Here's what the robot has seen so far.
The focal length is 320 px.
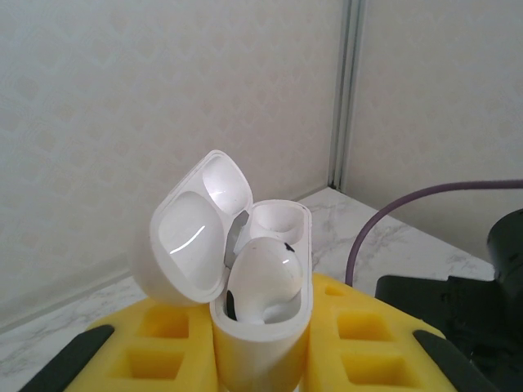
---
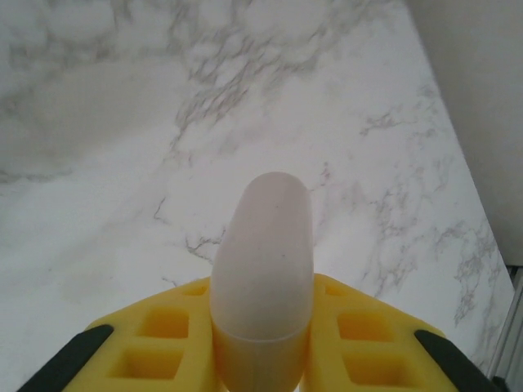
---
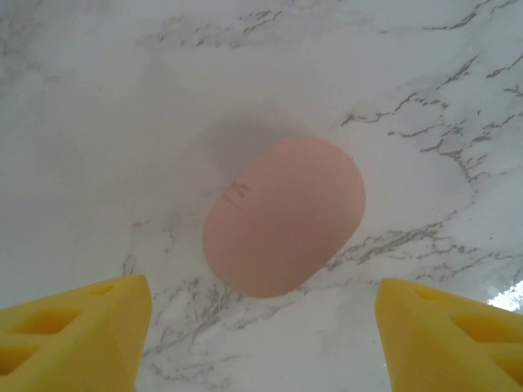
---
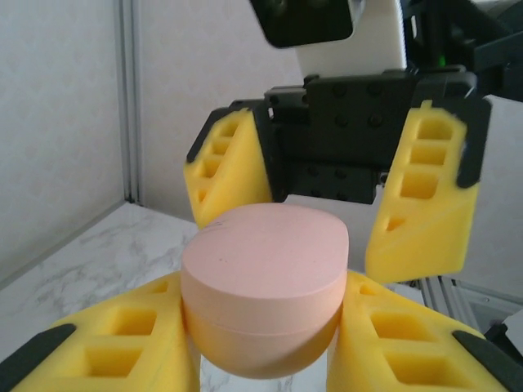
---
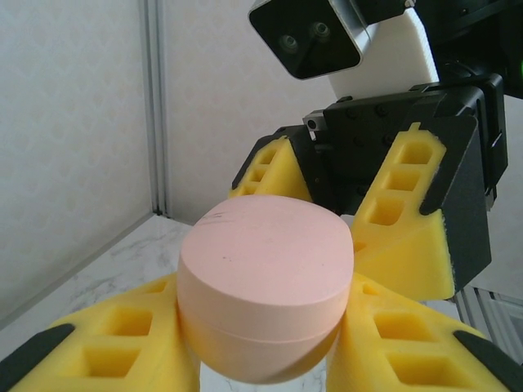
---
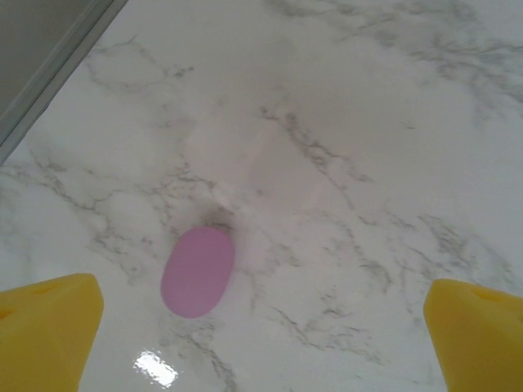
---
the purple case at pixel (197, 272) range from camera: 7.9 inches
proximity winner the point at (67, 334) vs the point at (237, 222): the point at (67, 334)
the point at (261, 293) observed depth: 8.8 inches
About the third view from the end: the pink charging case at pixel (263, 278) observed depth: 2.5 inches
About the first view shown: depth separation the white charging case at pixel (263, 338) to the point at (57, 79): 14.1 inches
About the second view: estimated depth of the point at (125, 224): 7.1 inches
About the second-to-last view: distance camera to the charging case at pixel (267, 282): 2.3 inches
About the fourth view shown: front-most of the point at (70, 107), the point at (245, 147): the point at (245, 147)
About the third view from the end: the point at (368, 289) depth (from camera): 3.1 inches
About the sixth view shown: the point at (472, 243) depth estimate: 8.9 inches
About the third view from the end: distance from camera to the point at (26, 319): 18.5 inches
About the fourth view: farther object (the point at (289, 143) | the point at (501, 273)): the point at (501, 273)
